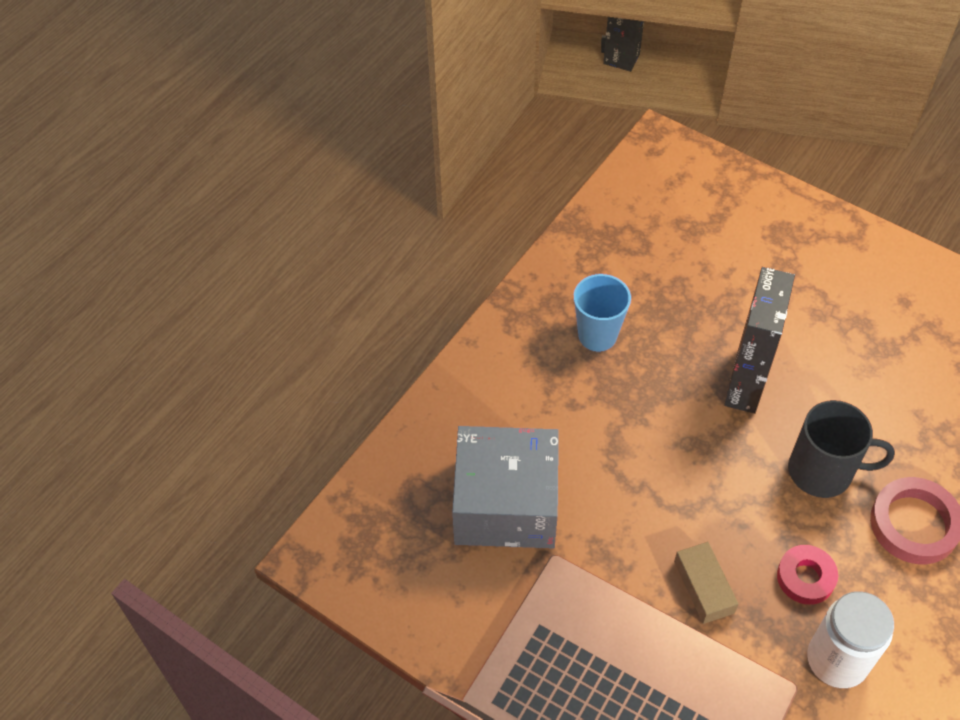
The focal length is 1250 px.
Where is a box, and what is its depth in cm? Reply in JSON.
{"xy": [759, 339], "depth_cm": 152.9}
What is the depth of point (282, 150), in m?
2.93
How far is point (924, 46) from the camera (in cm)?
266.3
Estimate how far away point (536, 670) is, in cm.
145.7
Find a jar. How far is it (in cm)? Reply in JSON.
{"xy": [850, 639], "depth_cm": 135.8}
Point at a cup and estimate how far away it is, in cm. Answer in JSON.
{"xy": [600, 304], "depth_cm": 172.1}
